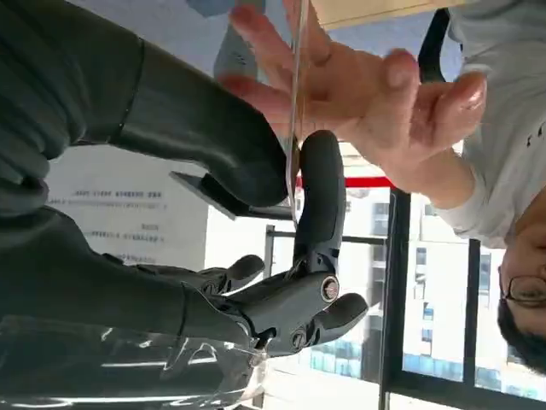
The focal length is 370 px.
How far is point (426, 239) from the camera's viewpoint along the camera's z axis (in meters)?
3.368

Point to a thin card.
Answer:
(294, 102)

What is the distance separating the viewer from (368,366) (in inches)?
138.39

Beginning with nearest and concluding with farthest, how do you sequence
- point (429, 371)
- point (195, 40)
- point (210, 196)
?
point (210, 196) < point (195, 40) < point (429, 371)

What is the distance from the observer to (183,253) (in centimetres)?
321.2

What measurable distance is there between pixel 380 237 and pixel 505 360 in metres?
1.470

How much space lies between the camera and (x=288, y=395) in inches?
154.15

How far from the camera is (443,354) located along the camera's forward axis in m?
3.156

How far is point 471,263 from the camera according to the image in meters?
3.132

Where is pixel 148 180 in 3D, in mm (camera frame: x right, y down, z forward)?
(-1123, -222, 3475)

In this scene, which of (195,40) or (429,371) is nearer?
(195,40)

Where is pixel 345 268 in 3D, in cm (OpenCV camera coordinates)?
(74.8, 64.6, 370.0)

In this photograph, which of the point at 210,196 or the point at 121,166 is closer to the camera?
the point at 210,196

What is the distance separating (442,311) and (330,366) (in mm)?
1264

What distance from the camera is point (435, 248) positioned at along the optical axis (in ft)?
10.889

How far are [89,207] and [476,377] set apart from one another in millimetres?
3898

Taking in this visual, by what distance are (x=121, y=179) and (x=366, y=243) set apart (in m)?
2.431

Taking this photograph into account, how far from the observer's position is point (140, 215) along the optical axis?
136.66 inches
